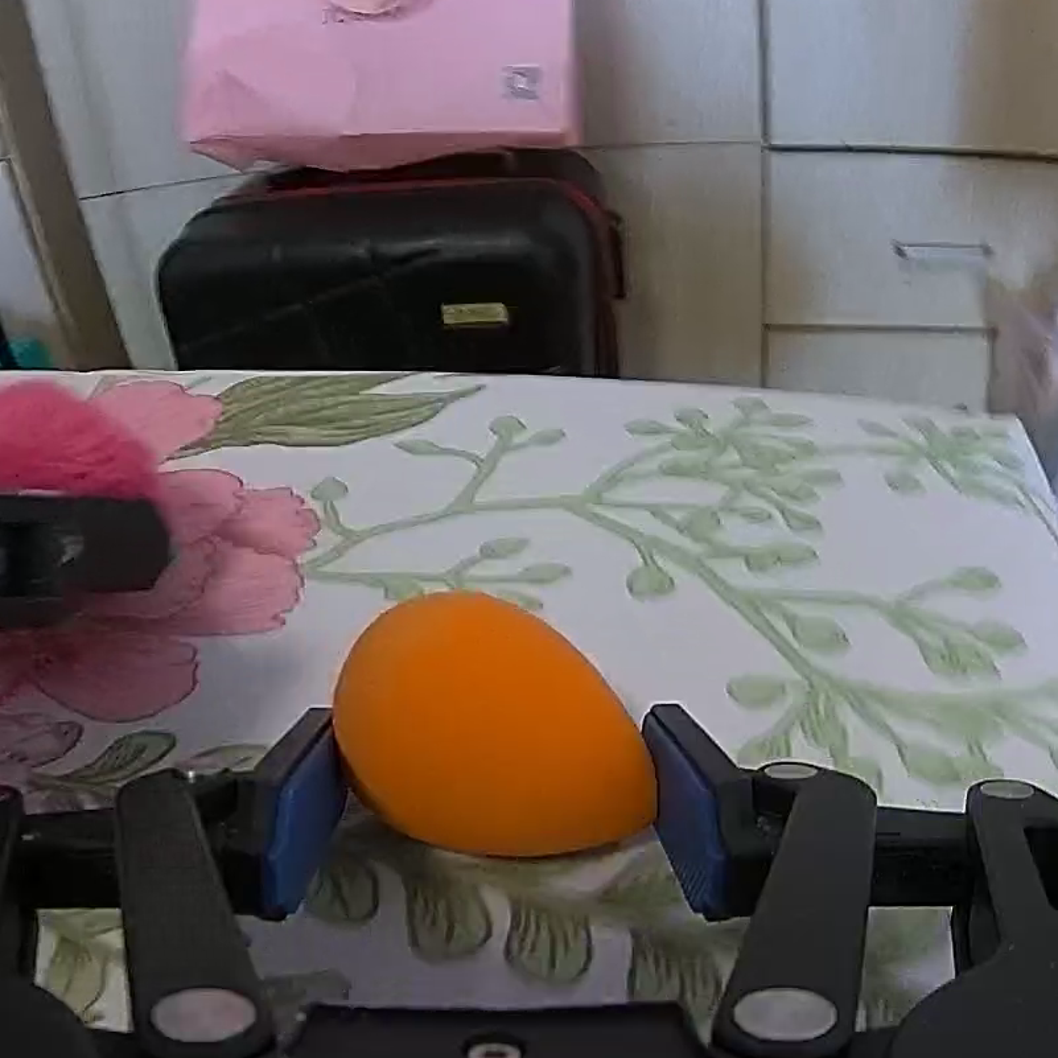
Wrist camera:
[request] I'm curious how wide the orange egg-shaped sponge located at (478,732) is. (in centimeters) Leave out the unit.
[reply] 4
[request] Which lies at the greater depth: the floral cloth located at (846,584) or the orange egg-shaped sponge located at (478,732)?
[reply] floral cloth
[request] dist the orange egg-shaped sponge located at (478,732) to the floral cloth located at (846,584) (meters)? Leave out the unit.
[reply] 0.10
